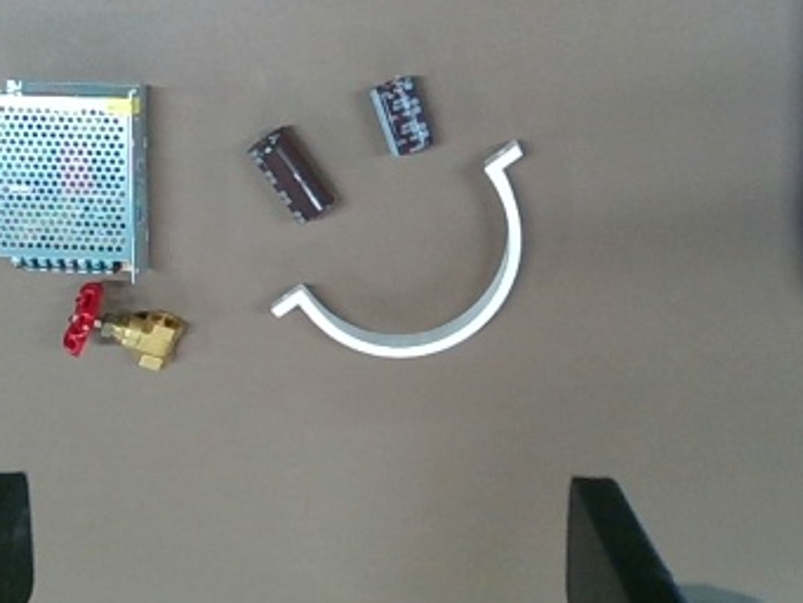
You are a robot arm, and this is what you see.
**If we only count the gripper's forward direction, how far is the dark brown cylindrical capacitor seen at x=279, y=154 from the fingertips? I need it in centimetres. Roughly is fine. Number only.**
44

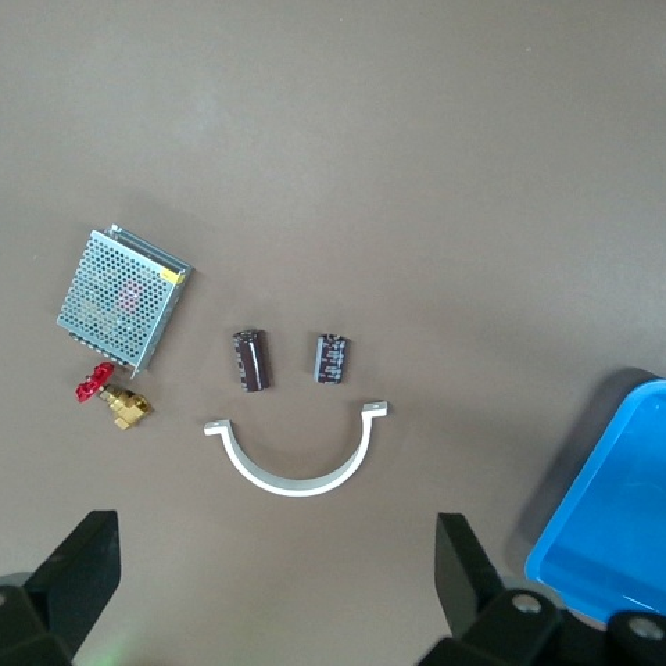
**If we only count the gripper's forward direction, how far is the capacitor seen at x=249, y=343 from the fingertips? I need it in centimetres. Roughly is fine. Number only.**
40

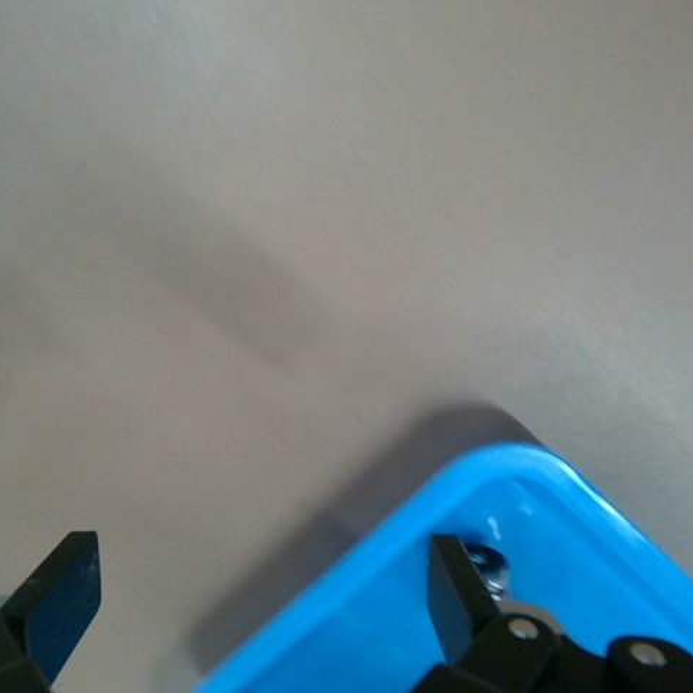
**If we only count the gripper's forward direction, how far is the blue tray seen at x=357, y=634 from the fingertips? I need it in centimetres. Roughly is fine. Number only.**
13

